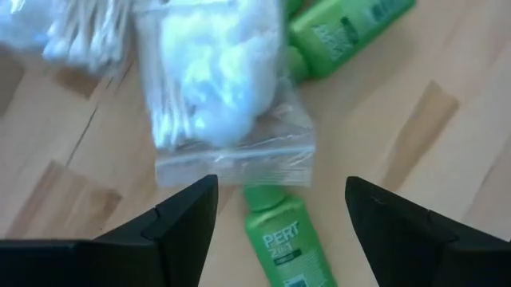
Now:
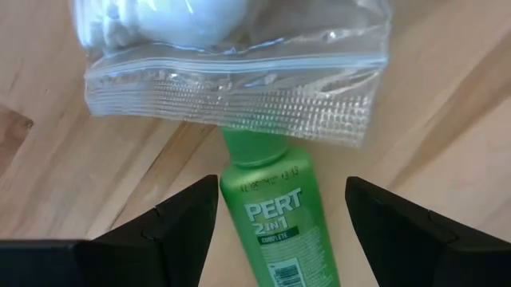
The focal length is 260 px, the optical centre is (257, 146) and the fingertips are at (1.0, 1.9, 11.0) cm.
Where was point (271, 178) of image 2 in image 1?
[277, 215]
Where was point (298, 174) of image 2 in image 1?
[294, 211]
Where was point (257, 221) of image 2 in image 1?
[272, 247]
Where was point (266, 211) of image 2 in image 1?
[276, 239]
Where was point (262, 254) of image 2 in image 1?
[278, 273]
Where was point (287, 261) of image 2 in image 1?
[297, 276]
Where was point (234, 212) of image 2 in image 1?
[255, 245]
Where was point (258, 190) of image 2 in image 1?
[269, 225]
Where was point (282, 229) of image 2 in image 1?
[289, 251]
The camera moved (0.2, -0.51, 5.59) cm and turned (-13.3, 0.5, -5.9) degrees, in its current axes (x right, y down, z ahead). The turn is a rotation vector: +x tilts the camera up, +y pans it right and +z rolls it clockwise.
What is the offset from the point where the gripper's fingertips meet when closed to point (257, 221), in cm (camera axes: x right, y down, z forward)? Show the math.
Same point in image 1: (272, 247)
Lens distortion: small
Corrected for the turn = (272, 247) rotated by (13.3, -0.5, 5.9) degrees = (262, 183)
Parallax in y = 183 - 221 = -38 px
Pixels from centre = 183 - 146 = 37 px
Depth = (focal length · move down - pixels from centre · move ahead) / parallax = (260 · (-0.51) - 37 · 5.59) / (-38) = (-132.6 - 206.83) / (-38) = -339.43 / (-38) = 8.9 cm
Right of the camera = (x - centre x) · depth / focal length = (257 - 257) · 8.9 / 260 = 0.0 cm
Down from the camera = (y - centre y) · depth / focal length = (221 - 146) · 8.9 / 260 = 2.6 cm
From the fingertips = (right, down, depth) - fingertips = (0.0, 2.6, 8.9) - (1.0, 1.9, 11.0) = (-1.0, 0.7, -2.1) cm
Between the fingers? yes
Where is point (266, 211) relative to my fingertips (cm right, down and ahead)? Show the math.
Same point in image 1: (276, 239)
Lens distortion: small
Corrected for the turn = (276, 239) rotated by (13.3, -0.5, 5.9) degrees = (267, 176)
Parallax in y = 176 - 211 = -35 px
Pixels from centre = 176 - 146 = 30 px
Depth = (focal length · move down - pixels from centre · move ahead) / parallax = (260 · (-0.51) - 30 · 5.59) / (-35) = (-132.6 - 167.7) / (-35) = -300.3 / (-35) = 8.6 cm
Right of the camera = (x - centre x) · depth / focal length = (266 - 257) · 8.6 / 260 = 0.3 cm
Down from the camera = (y - centre y) · depth / focal length = (211 - 146) · 8.6 / 260 = 2.1 cm
From the fingertips = (right, down, depth) - fingertips = (0.3, 2.1, 8.6) - (1.0, 1.9, 11.0) = (-0.7, 0.2, -2.4) cm
Between the fingers? yes
